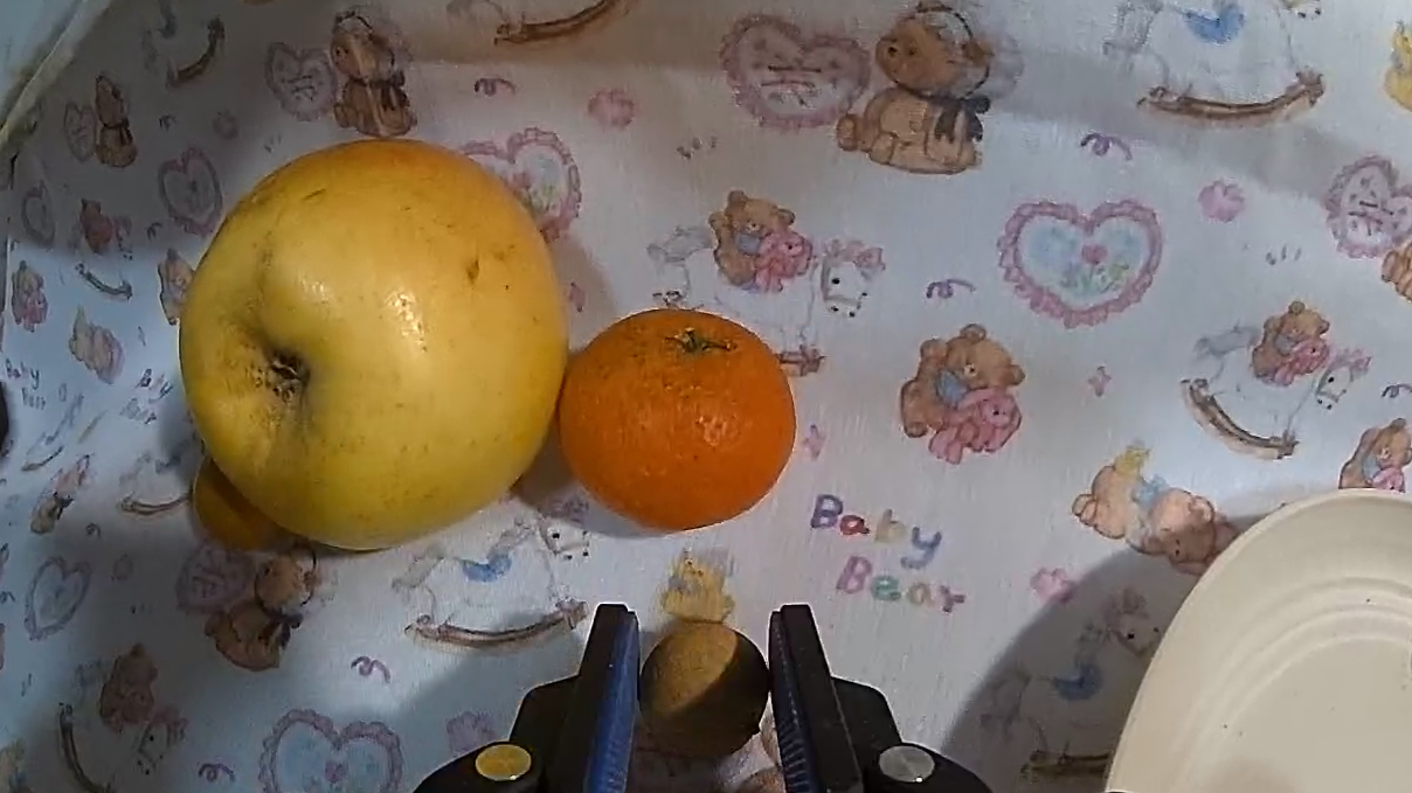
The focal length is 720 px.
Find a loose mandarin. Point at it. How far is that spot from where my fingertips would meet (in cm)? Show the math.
Where the fingertips would meet: pixel (708, 638), depth: about 12.9 cm
Loose mandarin: pixel (677, 419), depth: about 13.9 cm
Forward = object depth - fingertip depth = 13.9 - 12.9 = 1.0 cm
Right of the fingertips: about -0.6 cm
Down from the fingertips: about -4.1 cm
Straight-line distance = sqrt(forward^2 + right^2 + down^2) = sqrt(1.0^2 + (-0.6)^2 + (-4.1)^2) = 4.3 cm
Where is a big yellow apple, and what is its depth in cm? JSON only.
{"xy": [369, 343], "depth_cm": 10.9}
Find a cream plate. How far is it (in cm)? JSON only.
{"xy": [1287, 682], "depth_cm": 10.8}
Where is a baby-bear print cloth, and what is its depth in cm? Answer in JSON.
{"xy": [1111, 40], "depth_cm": 9.9}
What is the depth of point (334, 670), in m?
0.141
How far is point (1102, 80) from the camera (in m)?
0.106
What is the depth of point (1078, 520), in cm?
15.4
